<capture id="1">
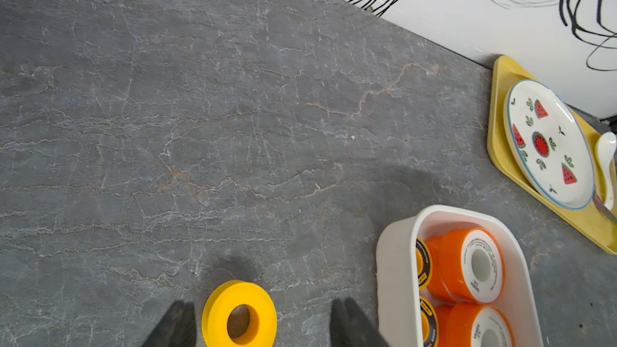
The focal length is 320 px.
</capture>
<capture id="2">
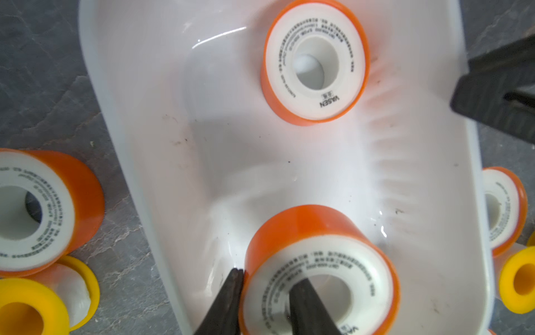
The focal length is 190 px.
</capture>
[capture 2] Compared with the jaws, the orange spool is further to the left in the image.
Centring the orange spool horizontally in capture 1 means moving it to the left.
